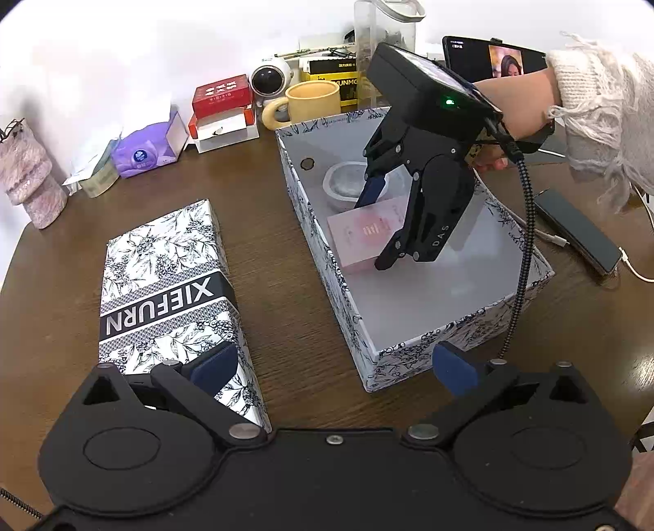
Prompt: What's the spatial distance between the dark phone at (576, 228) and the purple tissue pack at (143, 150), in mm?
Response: 711

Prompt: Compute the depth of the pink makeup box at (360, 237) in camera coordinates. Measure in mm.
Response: 317

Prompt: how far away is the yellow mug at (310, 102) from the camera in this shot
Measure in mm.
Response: 432

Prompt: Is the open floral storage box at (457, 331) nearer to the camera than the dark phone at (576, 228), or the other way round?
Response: open floral storage box

